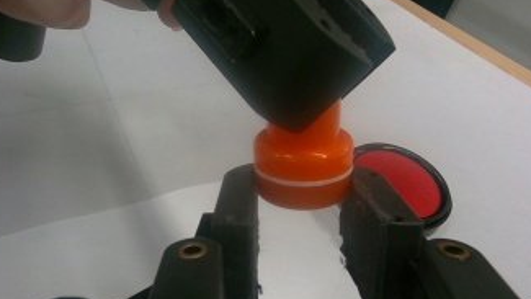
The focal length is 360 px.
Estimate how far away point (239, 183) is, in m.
0.090
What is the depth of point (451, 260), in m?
0.066
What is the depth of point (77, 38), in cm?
28.8
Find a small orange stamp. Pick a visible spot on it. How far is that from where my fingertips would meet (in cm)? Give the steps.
Where the fingertips would meet: pixel (297, 195), depth ≈ 11.2 cm
Small orange stamp: pixel (303, 159), depth ≈ 7.7 cm
Forward = object depth − fingertip depth = 7.7 − 11.2 = -3.5 cm
Right of the fingertips ≈ -0.1 cm
Down from the fingertips ≈ -1.0 cm
Straight-line distance = √(forward² + right² + down²) = √((-3.5)² + (-0.1)² + (-1.0)²) = 3.6 cm
